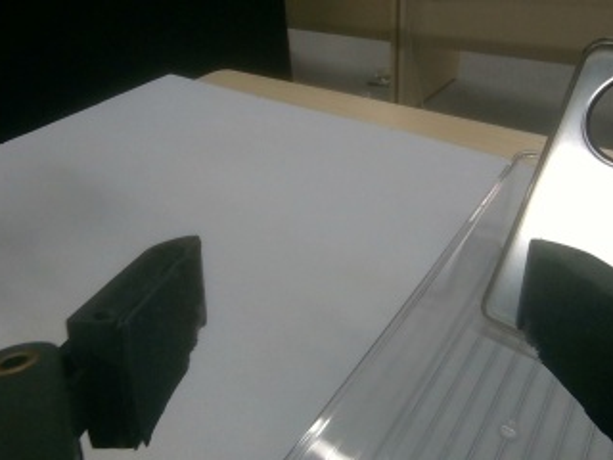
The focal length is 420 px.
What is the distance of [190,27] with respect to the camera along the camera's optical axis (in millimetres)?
1294

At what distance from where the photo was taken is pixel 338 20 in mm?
1783

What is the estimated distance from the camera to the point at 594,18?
1231 millimetres

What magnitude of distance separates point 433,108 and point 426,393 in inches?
73.87

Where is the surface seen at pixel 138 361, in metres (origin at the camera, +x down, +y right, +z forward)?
(0.021, -0.027, 0.068)

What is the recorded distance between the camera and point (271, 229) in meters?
0.331

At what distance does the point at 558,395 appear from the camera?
200 mm

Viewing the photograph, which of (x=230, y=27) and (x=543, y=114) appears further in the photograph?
(x=543, y=114)

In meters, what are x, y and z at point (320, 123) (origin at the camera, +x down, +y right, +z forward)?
(-0.117, 0.016, 0.459)

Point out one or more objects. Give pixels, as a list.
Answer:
- clear ribbed tray (435,382)

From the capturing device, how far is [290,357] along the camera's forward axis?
0.239 m

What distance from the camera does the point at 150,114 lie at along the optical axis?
20.88 inches

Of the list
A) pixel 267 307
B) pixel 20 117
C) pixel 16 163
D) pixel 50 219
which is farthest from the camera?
pixel 20 117

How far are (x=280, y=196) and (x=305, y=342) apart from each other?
152 millimetres

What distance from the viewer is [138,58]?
1259 millimetres

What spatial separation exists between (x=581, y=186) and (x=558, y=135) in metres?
0.031

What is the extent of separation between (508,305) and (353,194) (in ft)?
0.525

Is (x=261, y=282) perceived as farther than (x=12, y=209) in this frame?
No
